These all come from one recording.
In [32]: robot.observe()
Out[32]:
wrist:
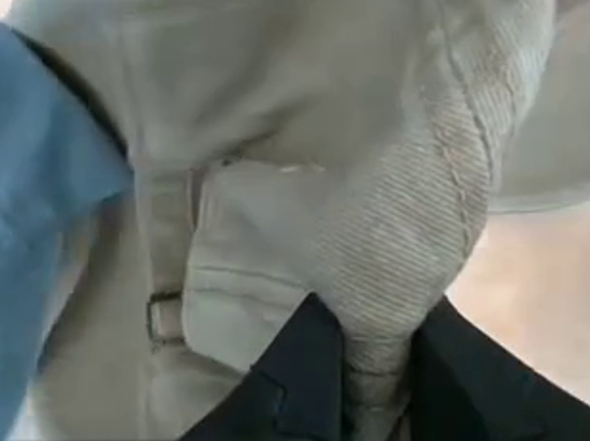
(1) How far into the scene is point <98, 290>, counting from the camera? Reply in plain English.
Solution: The estimated depth of point <98, 290> from the camera is 10.7 inches.
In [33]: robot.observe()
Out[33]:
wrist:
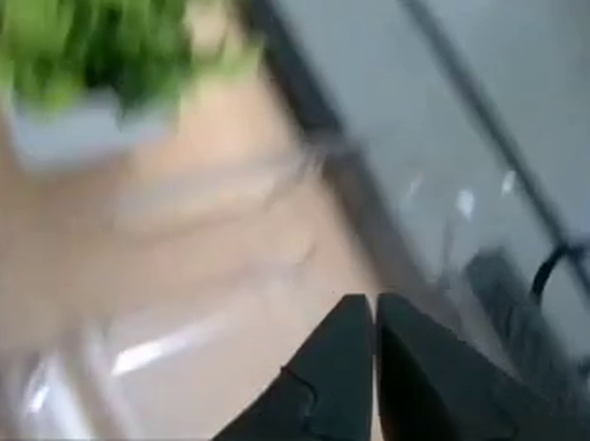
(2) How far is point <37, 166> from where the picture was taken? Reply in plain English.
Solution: The estimated depth of point <37, 166> from the camera is 11.4 inches.
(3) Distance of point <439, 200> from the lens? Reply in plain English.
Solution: The z-distance from the camera to point <439, 200> is 60.8 inches.
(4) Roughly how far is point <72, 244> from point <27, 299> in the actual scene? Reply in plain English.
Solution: Going straight from point <72, 244> to point <27, 299> covers 1.2 inches.
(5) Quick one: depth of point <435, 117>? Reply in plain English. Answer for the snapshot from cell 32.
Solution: Point <435, 117> is at a depth of 3.6 inches.
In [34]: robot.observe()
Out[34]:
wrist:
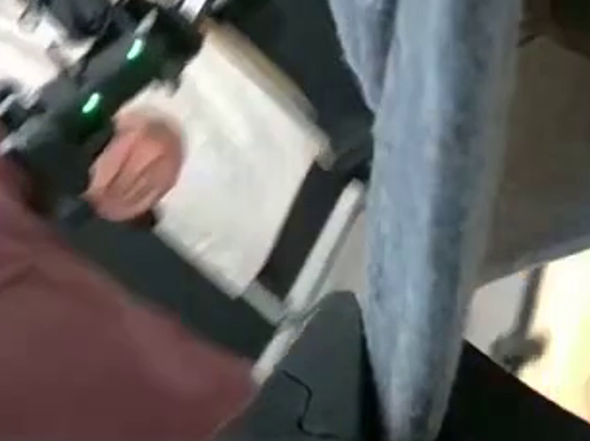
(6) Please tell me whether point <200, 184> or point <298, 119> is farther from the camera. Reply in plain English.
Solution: When point <200, 184> and point <298, 119> are compared by camera distance, the farther is point <298, 119>.
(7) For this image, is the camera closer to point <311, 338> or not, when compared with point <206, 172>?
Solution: Yes.
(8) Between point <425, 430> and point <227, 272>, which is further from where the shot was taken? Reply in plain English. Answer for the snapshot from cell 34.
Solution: Of point <227, 272> and point <425, 430>, the one farther from the camera is point <227, 272>.
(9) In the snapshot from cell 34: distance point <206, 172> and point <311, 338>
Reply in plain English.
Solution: Between point <206, 172> and point <311, 338>, the distance is 95.4 inches.
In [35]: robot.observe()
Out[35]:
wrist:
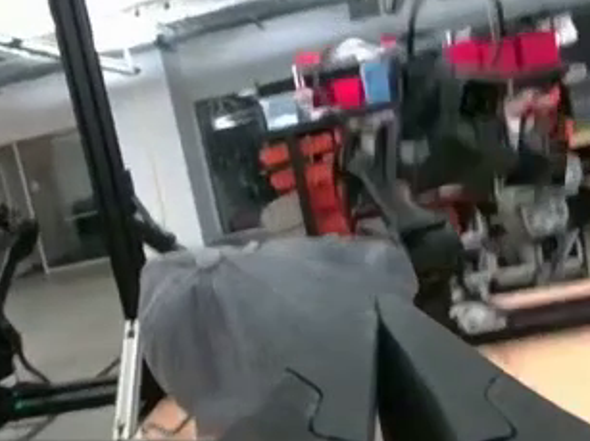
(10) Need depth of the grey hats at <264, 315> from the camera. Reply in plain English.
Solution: Measured from the camera, the grey hats at <264, 315> are 16.0 inches away.
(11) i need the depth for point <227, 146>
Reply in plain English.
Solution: From where the picture was taken, point <227, 146> is about 216.7 inches away.
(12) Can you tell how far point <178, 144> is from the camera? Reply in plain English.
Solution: From the lens, point <178, 144> is about 218.3 inches away.
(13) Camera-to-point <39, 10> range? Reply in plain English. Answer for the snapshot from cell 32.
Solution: The estimated depth of point <39, 10> from the camera is 9.3 inches.
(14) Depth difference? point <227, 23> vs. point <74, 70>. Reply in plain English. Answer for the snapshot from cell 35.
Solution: Taking point <74, 70> as the reference, point <227, 23> is farther away by 185.6 inches.
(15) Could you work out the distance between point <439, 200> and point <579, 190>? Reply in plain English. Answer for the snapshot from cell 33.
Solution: The segment joining point <439, 200> and point <579, 190> has a length of 20.3 inches.
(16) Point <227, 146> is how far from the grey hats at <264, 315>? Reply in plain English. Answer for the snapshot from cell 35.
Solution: Straight-line distance, the grey hats at <264, 315> to point <227, 146>: 203.9 inches.
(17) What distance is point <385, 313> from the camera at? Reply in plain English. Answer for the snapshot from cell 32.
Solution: The z-distance from the camera to point <385, 313> is 3.5 inches.
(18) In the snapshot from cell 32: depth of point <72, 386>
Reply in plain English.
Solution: Along the camera's viewing axis, point <72, 386> is 10.8 inches out.
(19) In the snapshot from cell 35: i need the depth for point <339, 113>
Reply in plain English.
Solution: The depth at point <339, 113> is 104.5 inches.
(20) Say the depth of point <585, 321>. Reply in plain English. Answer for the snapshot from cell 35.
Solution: The z-distance from the camera to point <585, 321> is 29.0 inches.
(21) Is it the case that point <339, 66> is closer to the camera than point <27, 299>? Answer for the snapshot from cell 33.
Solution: No.
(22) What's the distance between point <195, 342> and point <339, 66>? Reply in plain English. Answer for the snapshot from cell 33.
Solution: As the crow flies, point <195, 342> to point <339, 66> is 55.2 inches.
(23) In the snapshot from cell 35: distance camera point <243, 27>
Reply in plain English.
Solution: The z-distance from the camera to point <243, 27> is 215.4 inches.
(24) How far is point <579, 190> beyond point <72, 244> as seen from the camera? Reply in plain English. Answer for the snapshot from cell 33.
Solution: Point <579, 190> is farther from the camera than point <72, 244> by 58.5 inches.
